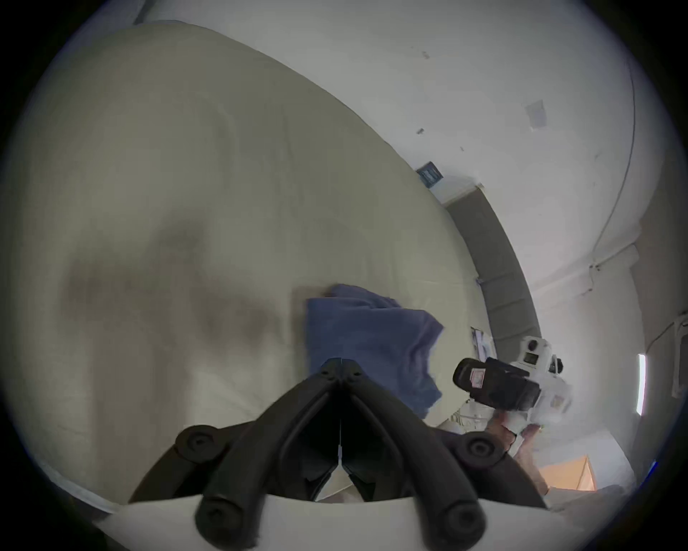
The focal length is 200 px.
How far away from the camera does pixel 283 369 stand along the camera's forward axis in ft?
0.533

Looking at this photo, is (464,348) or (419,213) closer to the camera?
(464,348)

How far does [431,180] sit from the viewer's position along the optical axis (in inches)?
46.92

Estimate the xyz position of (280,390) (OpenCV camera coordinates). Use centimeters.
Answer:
(-5.6, 9.8, 15.2)

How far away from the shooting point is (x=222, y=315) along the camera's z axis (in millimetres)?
142

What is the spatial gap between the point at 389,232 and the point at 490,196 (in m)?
1.501

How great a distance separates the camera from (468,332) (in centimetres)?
63.5

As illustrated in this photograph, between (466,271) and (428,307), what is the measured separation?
62.7 centimetres

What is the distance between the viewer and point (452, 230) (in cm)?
105.2

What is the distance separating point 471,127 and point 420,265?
104.0 cm

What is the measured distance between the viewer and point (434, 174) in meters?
1.146

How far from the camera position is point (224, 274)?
0.153m

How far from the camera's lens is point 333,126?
44.8cm

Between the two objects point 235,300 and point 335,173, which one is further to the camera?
point 335,173

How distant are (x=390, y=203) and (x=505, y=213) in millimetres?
1742

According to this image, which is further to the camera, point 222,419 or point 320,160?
point 320,160

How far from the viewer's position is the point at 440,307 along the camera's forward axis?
48.1 centimetres

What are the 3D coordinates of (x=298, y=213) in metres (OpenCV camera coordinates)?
(-0.057, -0.078, 0.240)

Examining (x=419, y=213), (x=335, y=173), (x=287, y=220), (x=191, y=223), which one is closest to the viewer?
(x=191, y=223)

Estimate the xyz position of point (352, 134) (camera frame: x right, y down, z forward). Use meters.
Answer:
(0.023, -0.436, 0.529)

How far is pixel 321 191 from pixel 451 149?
1.147 m

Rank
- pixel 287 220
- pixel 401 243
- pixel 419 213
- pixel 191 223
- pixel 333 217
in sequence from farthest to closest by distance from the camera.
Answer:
pixel 419 213, pixel 401 243, pixel 333 217, pixel 287 220, pixel 191 223

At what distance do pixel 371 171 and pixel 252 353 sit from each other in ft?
1.653
